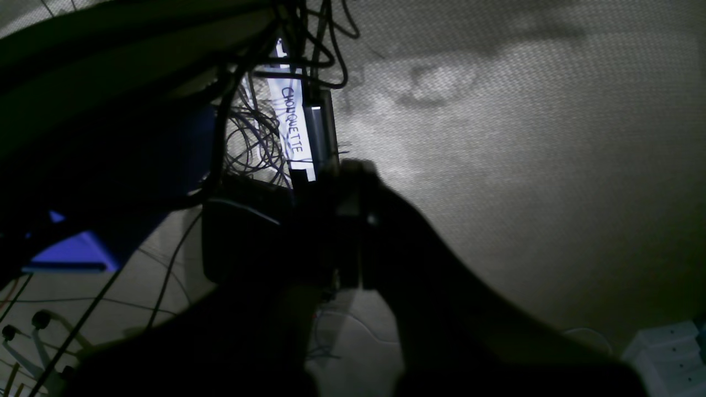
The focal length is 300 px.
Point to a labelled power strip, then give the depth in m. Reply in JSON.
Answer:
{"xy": [294, 127], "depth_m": 0.642}

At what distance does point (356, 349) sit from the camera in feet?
3.543

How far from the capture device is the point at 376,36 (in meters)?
0.593

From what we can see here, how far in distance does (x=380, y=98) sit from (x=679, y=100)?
63.7 centimetres

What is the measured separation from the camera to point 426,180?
2.485ft

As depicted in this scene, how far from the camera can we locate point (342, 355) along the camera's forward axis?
1.100 m

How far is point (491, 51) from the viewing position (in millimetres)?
603

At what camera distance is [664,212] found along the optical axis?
0.776 metres

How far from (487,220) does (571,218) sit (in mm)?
216

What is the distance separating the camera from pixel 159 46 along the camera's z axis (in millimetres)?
208

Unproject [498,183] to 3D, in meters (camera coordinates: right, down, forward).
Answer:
(0.361, -0.038, 0.754)

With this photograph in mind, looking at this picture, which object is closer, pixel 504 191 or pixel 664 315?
pixel 504 191

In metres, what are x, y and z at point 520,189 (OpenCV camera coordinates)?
(0.419, -0.024, 0.758)

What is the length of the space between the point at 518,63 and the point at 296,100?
45.7cm

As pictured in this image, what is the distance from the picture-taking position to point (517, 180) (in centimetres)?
74.5

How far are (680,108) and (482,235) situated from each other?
49.9 centimetres

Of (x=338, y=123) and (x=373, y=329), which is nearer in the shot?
(x=338, y=123)
